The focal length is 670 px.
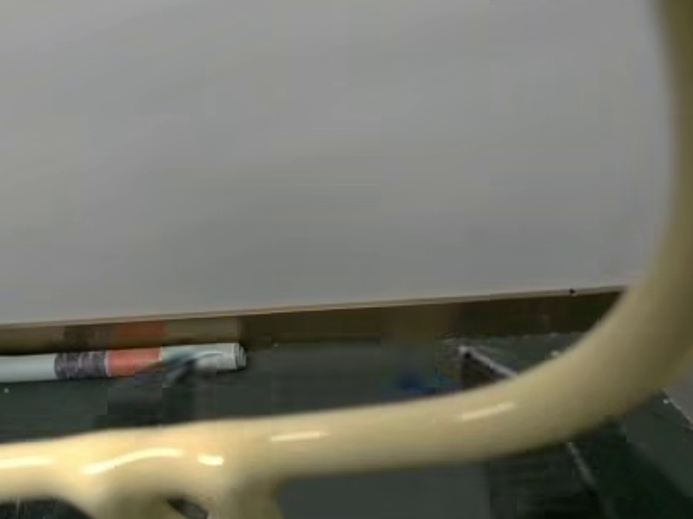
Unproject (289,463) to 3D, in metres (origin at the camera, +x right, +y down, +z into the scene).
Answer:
(-0.005, 0.019, 0.061)

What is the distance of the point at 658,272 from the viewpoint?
0.073 m

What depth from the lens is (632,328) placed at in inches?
2.69

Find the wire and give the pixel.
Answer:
[408, 427]

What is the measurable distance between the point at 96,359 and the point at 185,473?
107.9 cm

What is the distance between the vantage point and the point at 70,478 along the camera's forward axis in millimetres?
57

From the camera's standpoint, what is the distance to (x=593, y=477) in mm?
69

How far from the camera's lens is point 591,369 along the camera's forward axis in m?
0.070

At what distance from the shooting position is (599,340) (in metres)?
0.070

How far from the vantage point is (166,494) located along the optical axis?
0.060 meters

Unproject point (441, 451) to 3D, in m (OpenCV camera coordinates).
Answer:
(0.009, 0.019, 0.067)

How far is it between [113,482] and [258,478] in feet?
0.044

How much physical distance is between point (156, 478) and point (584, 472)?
0.043m

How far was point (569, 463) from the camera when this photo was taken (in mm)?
72
